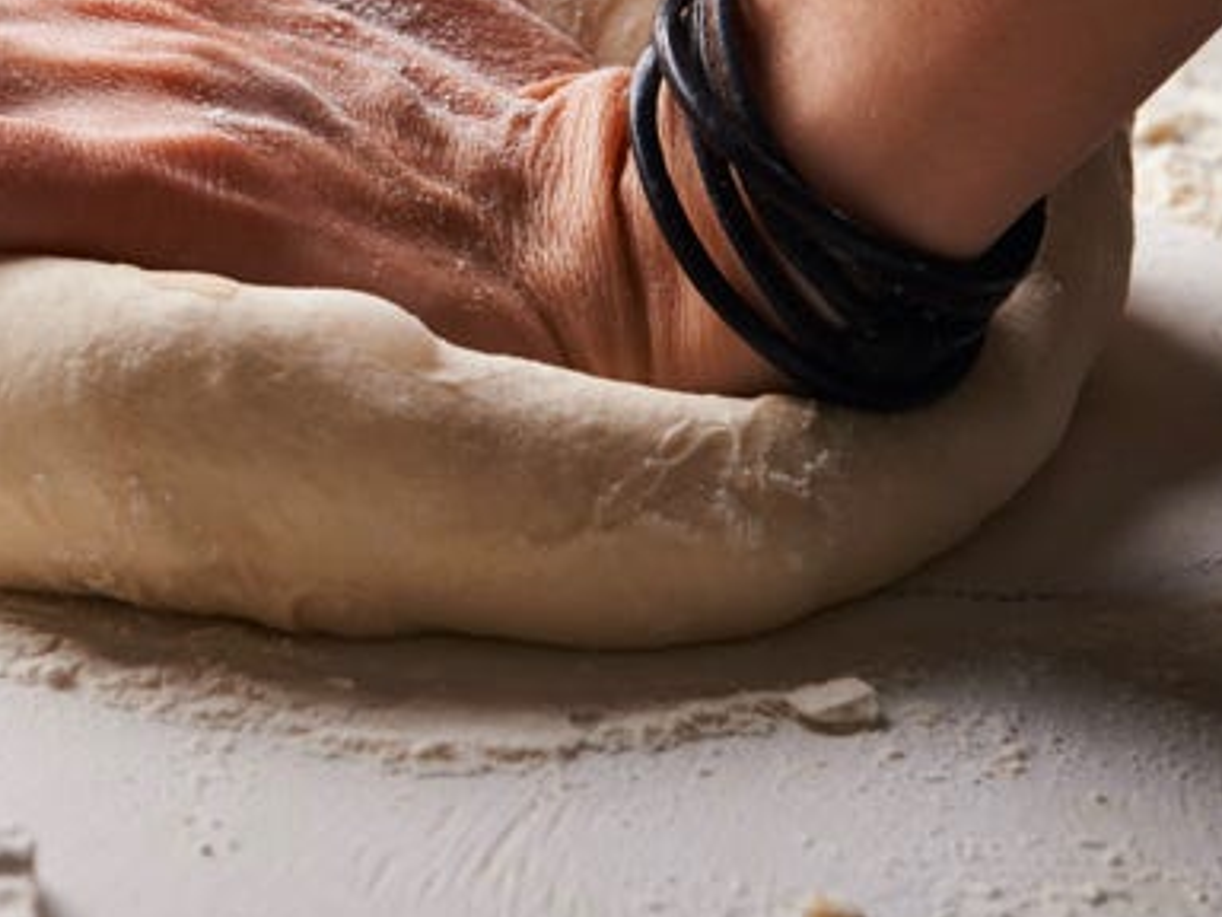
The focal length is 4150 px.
(1) Say how far the black bracelet at pixel (x=793, y=234) is from the ball of dough at pixel (x=412, y=450).
A) 3 centimeters
B) 6 centimeters
C) 2 centimeters
Solution: B)
(2) What's the distance from my viewpoint to point (x=596, y=660)?
A) 52 centimeters
B) 76 centimeters
C) 112 centimeters
D) 36 centimeters
Solution: A)
(3) what depth is point (x=1172, y=415) at
A) 40 centimeters
B) 59 centimeters
C) 89 centimeters
Solution: B)
(4) Less than 76 centimeters between the lens and the black bracelet at pixel (x=793, y=234)?
A) No
B) Yes
Solution: B)
(5) Distance of the ball of dough at pixel (x=412, y=450) from the lens?
A) 12 centimeters
B) 106 centimeters
C) 51 centimeters
D) 25 centimeters
Solution: C)
(6) What distance is point (x=867, y=291) from the camera at?
A) 33 centimeters
B) 22 centimeters
C) 52 centimeters
D) 81 centimeters
Solution: C)
(7) Give the 3D distance separating point (x=1172, y=415) and point (x=526, y=667).
A) 13 centimeters
B) 6 centimeters
C) 25 centimeters
Solution: A)
